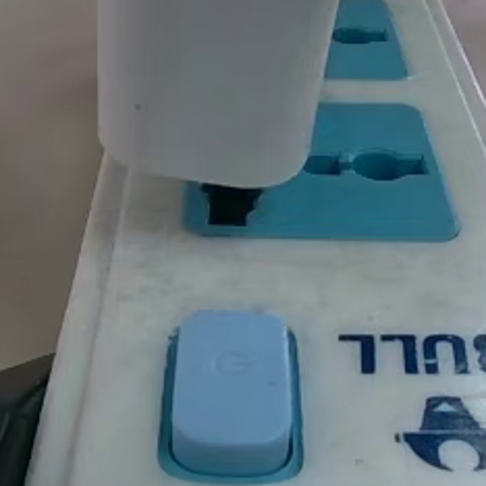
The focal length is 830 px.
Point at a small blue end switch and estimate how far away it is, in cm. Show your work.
Position in the image: (233, 383)
Edges: (169, 394), (293, 394)
Span in the image = 293 − 169 = 124 px
True span ≈ 1.1 cm
Depth = focal length × true span ÷ span in the image = 830 × 1.1 ÷ 124 = 7.4 cm
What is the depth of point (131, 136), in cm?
8.9
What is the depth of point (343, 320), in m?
0.09
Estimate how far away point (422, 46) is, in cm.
14.1
